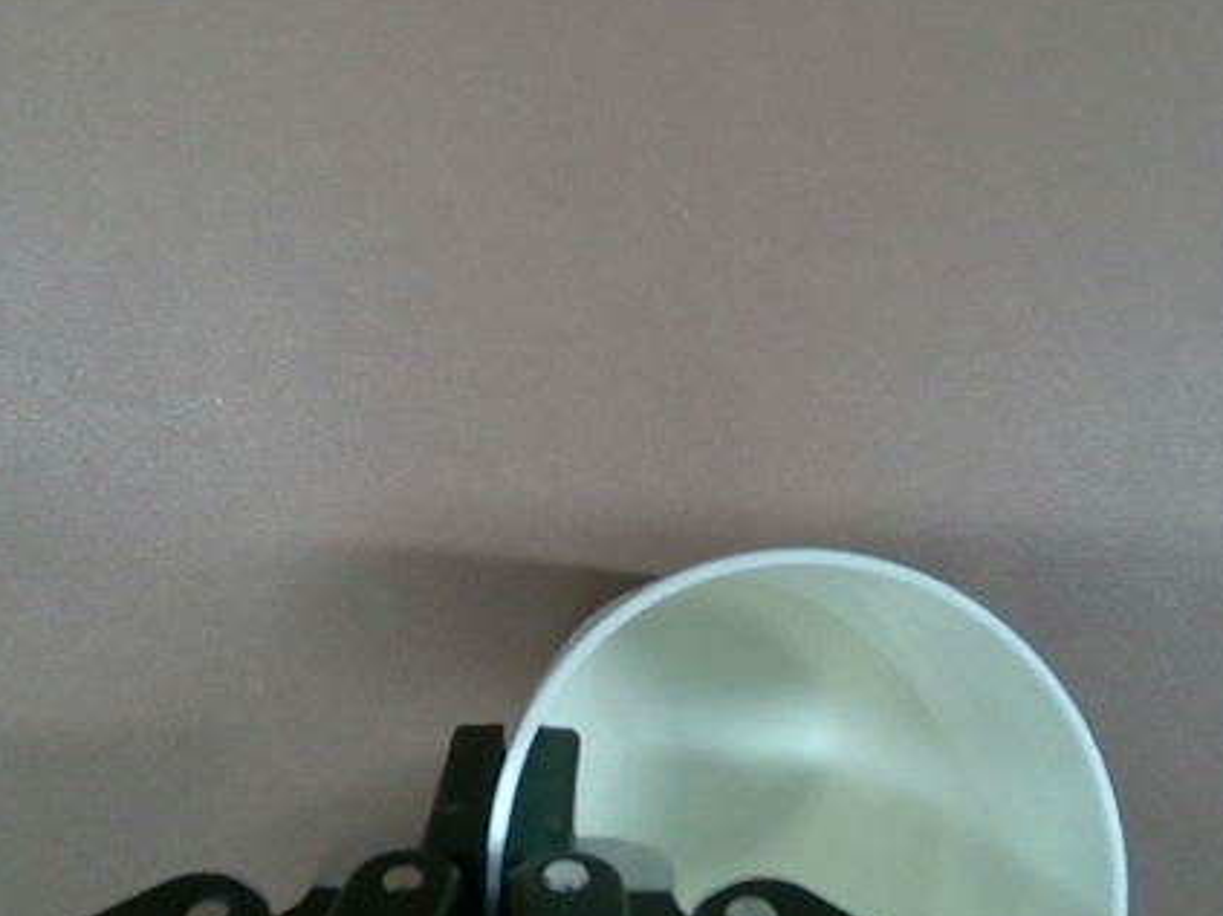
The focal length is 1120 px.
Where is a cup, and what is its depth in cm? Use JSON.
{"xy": [819, 718], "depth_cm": 20.3}
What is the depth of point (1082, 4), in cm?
22.8
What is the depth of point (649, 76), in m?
0.220
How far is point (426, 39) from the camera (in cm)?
21.7
